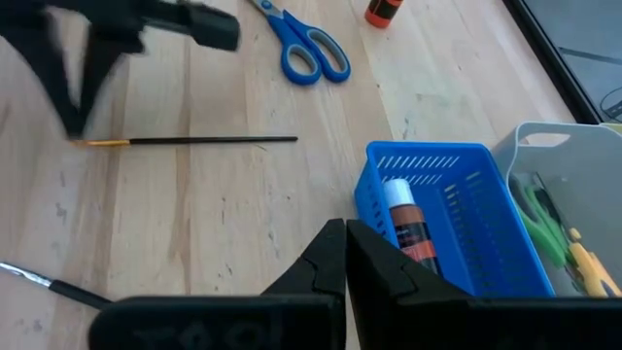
Which is the far one, the spot at pixel (298,98) or the brown bottle seen at (405,228)?
=> the spot at pixel (298,98)
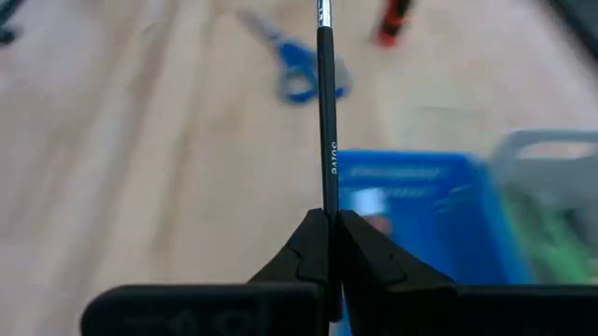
Which is the far one, the blue-handled scissors seen at (294,65) or the spot at pixel (573,271)?
=> the blue-handled scissors seen at (294,65)
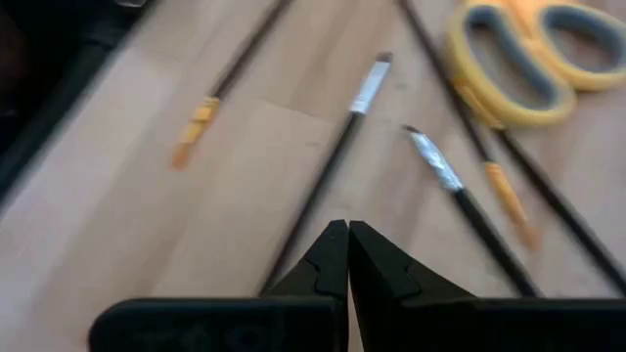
Which is the far one, the spot at pixel (392,189) or the spot at pixel (106,127)?
=> the spot at pixel (106,127)
